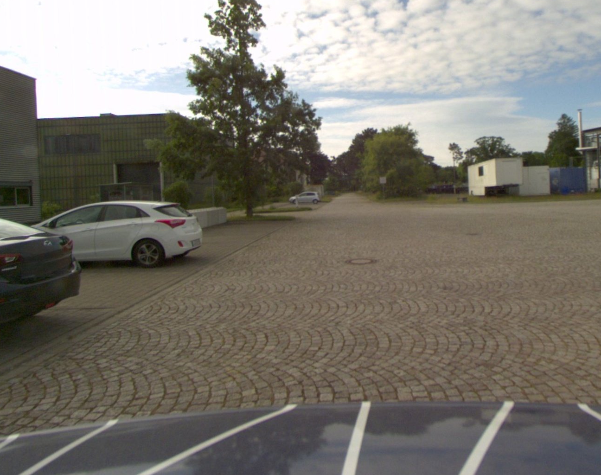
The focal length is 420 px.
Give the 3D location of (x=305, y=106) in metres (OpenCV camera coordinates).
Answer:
(0.46, -7.72, 24.49)

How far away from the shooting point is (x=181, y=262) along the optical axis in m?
11.3

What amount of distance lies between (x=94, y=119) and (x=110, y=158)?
4355 millimetres

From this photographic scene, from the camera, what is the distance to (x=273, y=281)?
858 centimetres

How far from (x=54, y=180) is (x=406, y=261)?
47521mm

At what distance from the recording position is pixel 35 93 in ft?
87.3

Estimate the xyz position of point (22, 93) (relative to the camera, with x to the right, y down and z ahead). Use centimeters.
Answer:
(-1514, -816, 2562)

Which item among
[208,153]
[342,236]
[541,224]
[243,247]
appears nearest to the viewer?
[243,247]

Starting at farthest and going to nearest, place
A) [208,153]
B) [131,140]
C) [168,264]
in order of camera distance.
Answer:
[131,140]
[208,153]
[168,264]

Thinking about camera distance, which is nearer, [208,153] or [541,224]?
[541,224]

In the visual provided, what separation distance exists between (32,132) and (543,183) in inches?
1582

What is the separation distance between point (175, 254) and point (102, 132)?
4279 centimetres

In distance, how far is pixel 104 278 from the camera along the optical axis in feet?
32.1

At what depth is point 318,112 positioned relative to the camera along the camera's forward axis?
988 inches

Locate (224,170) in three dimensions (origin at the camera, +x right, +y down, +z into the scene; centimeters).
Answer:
(-382, -359, 2318)

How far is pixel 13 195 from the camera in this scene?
1073 inches

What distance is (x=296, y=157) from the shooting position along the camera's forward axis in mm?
26142

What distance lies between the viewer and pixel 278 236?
17.1 m

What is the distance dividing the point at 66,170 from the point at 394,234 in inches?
1660

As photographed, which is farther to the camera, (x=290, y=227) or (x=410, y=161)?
(x=410, y=161)

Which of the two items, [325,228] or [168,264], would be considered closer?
[168,264]

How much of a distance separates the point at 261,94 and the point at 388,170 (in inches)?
1138

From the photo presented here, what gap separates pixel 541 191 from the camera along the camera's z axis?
123 ft
